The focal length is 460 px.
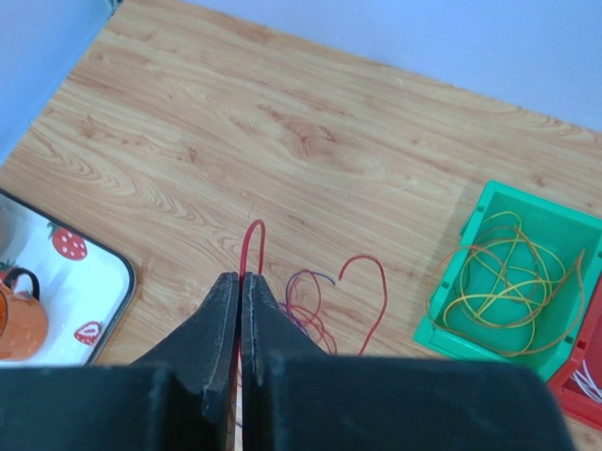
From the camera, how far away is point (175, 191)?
2.044 ft

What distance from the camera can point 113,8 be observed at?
2.615 feet

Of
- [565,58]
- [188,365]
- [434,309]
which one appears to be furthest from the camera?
[565,58]

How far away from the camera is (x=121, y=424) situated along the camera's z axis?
1.18 inches

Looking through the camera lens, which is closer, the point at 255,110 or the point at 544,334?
the point at 544,334

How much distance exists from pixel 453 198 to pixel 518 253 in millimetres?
94

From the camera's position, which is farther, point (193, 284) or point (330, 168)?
point (330, 168)

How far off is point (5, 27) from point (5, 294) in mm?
424

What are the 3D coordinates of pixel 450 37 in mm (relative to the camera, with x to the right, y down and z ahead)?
(174, -223, 566)

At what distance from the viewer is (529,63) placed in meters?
0.550

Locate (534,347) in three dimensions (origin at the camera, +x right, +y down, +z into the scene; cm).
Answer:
(23.2, 12.4, 49.1)

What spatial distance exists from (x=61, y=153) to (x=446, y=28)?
56.2 centimetres

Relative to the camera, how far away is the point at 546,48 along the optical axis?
522 millimetres

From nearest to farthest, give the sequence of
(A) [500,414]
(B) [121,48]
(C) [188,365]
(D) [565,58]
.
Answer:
(A) [500,414], (C) [188,365], (D) [565,58], (B) [121,48]

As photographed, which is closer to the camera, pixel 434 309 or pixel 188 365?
pixel 188 365

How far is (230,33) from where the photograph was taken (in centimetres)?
70.9

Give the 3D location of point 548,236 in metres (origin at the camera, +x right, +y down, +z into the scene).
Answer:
(0.260, 0.012, 0.522)

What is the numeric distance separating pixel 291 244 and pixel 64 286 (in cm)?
31.6

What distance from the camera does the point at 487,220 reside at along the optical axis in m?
0.523

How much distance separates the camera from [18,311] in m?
0.507

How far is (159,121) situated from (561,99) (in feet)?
1.717

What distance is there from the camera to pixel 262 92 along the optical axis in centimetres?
66.5

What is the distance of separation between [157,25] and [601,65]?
612mm
